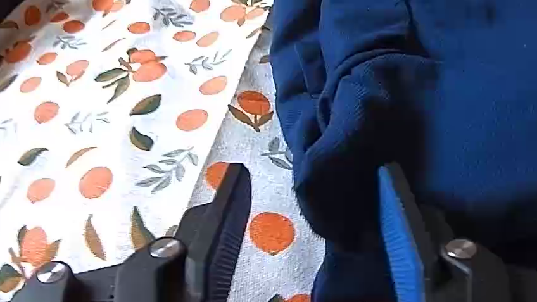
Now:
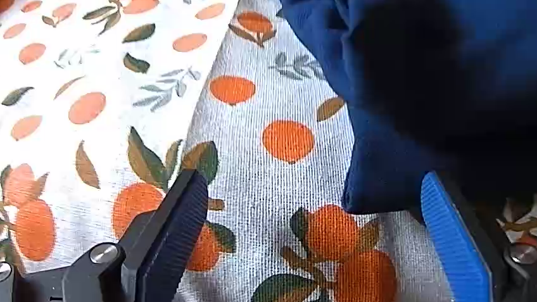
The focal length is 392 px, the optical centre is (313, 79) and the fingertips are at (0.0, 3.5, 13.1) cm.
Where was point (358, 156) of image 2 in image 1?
[326, 262]
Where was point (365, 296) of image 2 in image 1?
out of view
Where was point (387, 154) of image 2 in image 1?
[354, 259]
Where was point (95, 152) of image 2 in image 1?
[102, 228]
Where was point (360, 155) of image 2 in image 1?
[328, 262]
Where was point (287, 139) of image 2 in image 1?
[270, 231]
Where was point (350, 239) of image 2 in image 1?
out of view
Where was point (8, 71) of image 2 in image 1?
[24, 128]
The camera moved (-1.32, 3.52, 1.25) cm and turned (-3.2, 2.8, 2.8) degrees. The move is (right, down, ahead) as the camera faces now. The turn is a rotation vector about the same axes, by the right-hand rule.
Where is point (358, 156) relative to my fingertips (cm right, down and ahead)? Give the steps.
In image 1: (326, 262)
Lens distortion: too large to triangulate
Estimated depth ≈ 13.2 cm
Right of the camera = (x - centre x) * depth / focal length = (358 - 313) * 13.2 / 392 = 1.5 cm
Down from the camera = (y - centre y) * depth / focal length = (156 - 79) * 13.2 / 392 = 2.6 cm
Offset = (right, down, depth) - fingertips = (1.5, 2.6, 13.2) - (0.0, 3.5, 13.1) = (1.5, -0.9, 0.1) cm
Would closing now pinch that exact spot? yes
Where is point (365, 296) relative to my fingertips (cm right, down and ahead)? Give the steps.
In image 1: out of view, so can't triangulate
Estimated depth ≈ 12.3 cm
Right of the camera ≈ 1.8 cm
Down from the camera ≈ 7.7 cm
Offset = (right, down, depth) - fingertips = (1.8, 7.7, 12.3) - (0.0, 3.5, 13.1) = (1.8, 4.2, -0.8) cm
Would closing now pinch that exact spot? no
